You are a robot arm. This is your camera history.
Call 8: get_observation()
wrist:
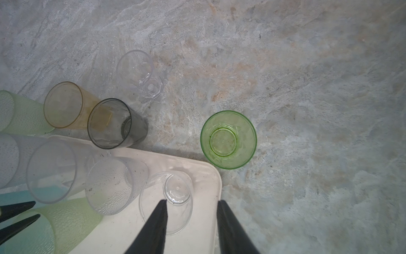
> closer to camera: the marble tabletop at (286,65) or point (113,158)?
Point (113,158).
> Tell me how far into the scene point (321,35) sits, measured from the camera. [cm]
Approx. 27.0 centimeters.
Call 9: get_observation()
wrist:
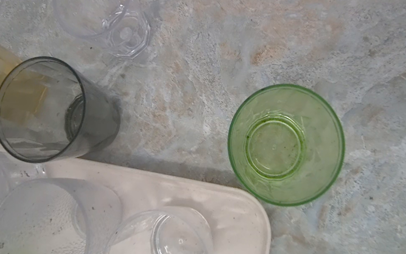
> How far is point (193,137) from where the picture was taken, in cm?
Approx. 27.2 centimeters.
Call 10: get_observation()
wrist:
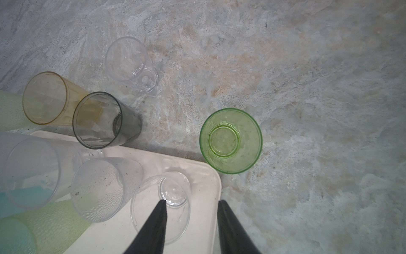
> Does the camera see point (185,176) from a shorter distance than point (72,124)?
No.
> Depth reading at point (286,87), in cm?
Approx. 24.5 centimeters.
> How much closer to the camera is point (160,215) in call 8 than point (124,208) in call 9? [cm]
19.4 centimeters.
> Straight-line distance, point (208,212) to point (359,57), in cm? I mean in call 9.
Approx. 19.3 centimeters.
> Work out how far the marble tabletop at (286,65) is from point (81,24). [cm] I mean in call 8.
Approx. 47.6 centimeters.
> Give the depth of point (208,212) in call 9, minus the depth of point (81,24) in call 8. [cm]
-9.2 centimeters.
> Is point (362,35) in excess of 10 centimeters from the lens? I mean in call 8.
Yes.
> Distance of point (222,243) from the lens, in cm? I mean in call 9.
Approx. 25.5 centimeters.
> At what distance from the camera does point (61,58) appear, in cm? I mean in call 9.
Approx. 30.3 centimeters.
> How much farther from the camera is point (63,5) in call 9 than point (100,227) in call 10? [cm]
4.8 centimeters.
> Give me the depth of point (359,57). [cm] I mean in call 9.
Approx. 25.4 centimeters.
